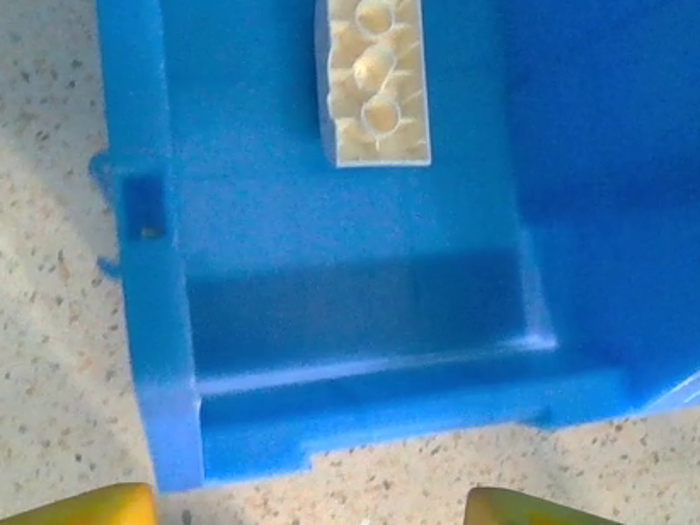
Input: is the blue tray @ (155, 297) behind pixel (443, 459) depth-wise
Output: no
Input: What's the range from the camera to pixel (365, 323)? Measure in cm.
Output: approximately 23.5 centimetres
Input: Estimate depth: pixel (489, 246). Measure in cm.
Output: approximately 24.9 centimetres
Input: What's the camera depth reading for pixel (377, 449)? Measure in cm.
Output: approximately 23.8 centimetres
Input: How much distance separates the camera from pixel (469, 5)? Measure in cm.
Output: approximately 25.0 centimetres
Input: Out of pixel (535, 217) and pixel (353, 421), which is closer in?
Output: pixel (353, 421)
